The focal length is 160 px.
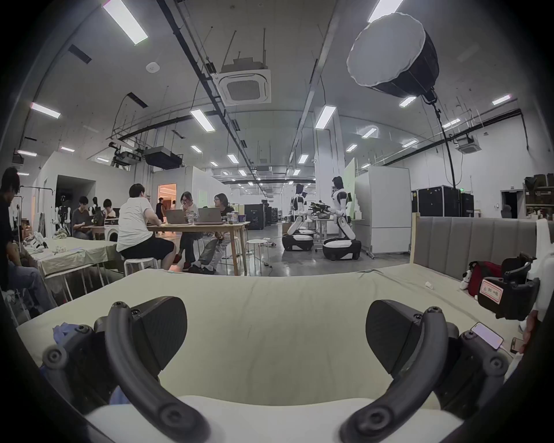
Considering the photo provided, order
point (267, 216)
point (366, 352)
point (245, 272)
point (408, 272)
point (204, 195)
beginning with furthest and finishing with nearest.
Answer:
point (267, 216) > point (204, 195) > point (245, 272) > point (408, 272) > point (366, 352)

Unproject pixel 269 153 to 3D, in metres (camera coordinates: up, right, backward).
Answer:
(3.858, -0.466, -8.716)

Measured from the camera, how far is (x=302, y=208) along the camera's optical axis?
11.853 feet

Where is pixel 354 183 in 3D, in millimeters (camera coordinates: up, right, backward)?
(847, 1694, -3316)

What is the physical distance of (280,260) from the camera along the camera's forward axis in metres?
2.996

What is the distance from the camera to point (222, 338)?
1.293ft

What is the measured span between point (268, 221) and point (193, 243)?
5.751 meters

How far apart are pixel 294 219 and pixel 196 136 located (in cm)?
669.5

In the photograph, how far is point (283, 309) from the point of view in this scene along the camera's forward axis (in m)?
0.580

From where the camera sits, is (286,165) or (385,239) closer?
(385,239)

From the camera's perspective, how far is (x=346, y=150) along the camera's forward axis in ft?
23.791

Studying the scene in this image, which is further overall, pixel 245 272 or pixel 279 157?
pixel 279 157

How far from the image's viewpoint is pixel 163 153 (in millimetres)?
4993

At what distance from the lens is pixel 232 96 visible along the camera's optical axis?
2.569 m

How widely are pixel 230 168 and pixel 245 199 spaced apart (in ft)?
6.915

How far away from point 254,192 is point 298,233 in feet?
16.451

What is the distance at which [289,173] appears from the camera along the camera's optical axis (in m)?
8.556

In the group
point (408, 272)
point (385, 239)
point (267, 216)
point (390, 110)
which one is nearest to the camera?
point (408, 272)

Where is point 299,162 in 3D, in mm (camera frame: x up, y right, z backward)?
(2780, 1023, -7286)

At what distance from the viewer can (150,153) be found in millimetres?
4710

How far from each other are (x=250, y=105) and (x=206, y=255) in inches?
221.37

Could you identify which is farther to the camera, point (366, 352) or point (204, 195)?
point (204, 195)

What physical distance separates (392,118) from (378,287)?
766.8 centimetres
